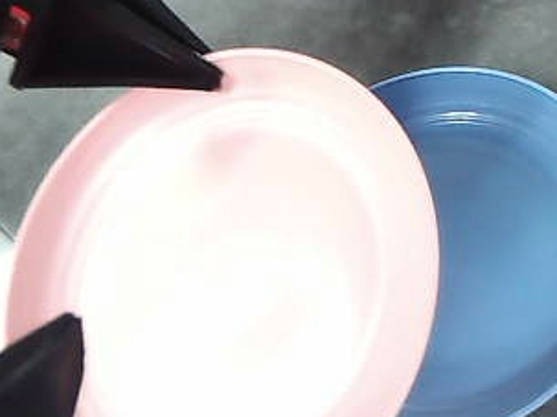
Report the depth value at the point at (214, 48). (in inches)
22.6 inches
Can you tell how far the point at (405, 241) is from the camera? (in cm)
33.6 centimetres
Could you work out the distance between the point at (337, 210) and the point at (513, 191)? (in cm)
10.9 centimetres
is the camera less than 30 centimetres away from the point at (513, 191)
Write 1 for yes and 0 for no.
0
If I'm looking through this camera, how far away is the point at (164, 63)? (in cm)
35.2 centimetres
